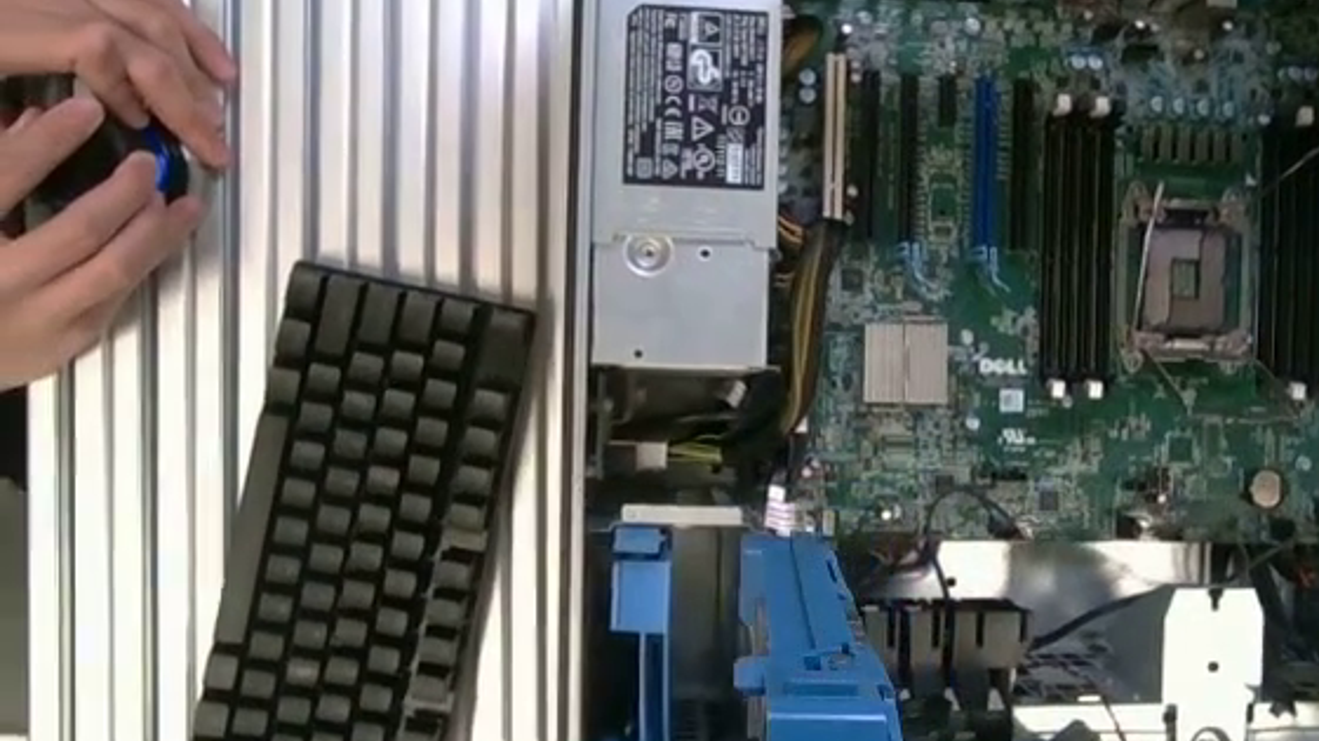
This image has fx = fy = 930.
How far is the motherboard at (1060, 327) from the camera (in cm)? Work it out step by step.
True size ≈ 28.9 cm
Endpoints: (1060, 3), (1060, 537)
Apparent size = 537 − 3 = 534 px
Distance = focal length × true size ÷ apparent size = 930 × 28.9 ÷ 534 = 50.3 cm
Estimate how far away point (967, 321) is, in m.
0.494
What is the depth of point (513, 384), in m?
0.469
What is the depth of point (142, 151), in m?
0.449
